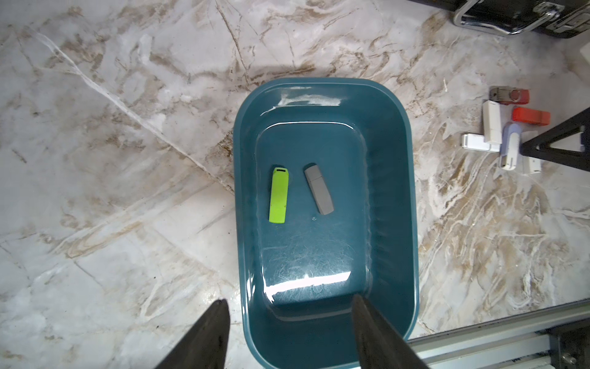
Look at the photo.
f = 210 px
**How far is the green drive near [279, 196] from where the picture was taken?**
22.9 centimeters

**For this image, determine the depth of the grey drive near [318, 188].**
23.7 centimeters

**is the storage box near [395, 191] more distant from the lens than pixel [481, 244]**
No

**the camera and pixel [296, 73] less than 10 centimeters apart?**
No

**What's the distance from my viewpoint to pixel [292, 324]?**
22.3 centimeters

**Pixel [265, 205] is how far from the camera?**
23.3 centimeters

